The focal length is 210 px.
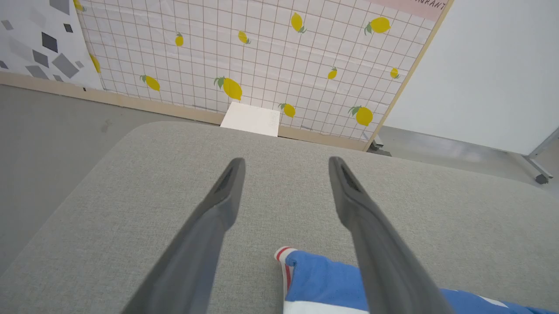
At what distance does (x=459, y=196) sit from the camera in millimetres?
424

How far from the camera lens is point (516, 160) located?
4.352ft

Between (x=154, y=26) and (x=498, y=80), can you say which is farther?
(x=498, y=80)

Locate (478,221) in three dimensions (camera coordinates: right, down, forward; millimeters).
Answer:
(371, 137, 377)

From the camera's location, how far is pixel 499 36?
2.876ft

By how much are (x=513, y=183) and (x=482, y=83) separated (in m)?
0.757

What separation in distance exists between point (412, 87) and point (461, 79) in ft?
0.780

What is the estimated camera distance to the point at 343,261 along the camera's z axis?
276 mm

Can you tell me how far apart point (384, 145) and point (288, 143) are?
90.8 cm

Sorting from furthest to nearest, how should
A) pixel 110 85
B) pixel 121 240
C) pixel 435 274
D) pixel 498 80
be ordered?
pixel 498 80 → pixel 110 85 → pixel 435 274 → pixel 121 240

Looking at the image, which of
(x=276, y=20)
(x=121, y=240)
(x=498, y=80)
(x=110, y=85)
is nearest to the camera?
(x=121, y=240)

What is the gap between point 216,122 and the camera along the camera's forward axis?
1018 millimetres

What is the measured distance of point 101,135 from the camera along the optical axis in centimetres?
87.5

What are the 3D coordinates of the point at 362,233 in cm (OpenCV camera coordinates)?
(2.9, 2.9, 7.3)

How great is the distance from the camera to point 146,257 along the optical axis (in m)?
0.245

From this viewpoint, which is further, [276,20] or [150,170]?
[276,20]

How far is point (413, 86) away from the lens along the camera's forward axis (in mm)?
1046

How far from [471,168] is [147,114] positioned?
1754 mm

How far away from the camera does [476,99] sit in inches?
42.25

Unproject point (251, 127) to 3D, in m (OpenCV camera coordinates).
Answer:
(-0.104, -0.083, 0.840)

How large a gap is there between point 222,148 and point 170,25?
63.1 cm

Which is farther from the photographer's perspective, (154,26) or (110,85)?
(110,85)

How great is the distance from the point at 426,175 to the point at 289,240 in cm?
36.9
